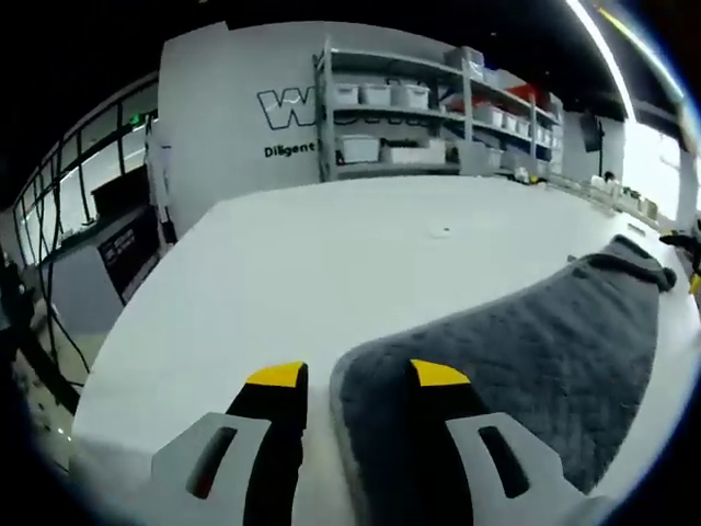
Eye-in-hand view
Now determine: the point at [391, 88] or the point at [397, 126], which is farther from the camera?
The point at [397, 126]
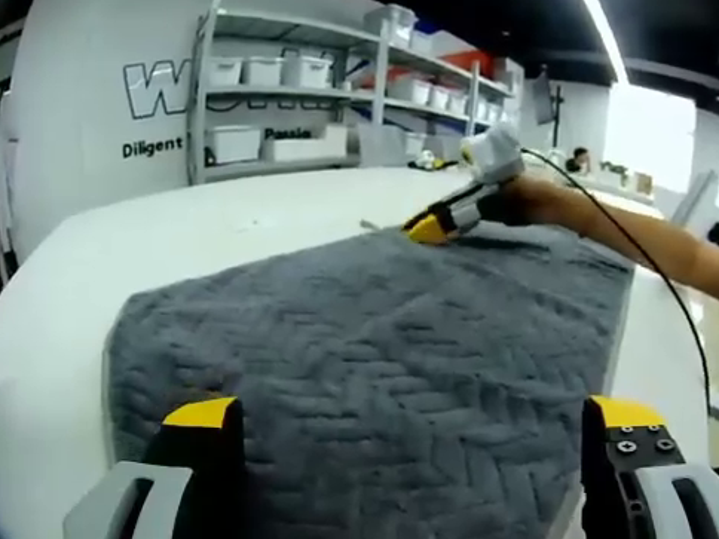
Now determine: the point at [547, 86] or the point at [620, 244], which is farther from the camera?
The point at [547, 86]
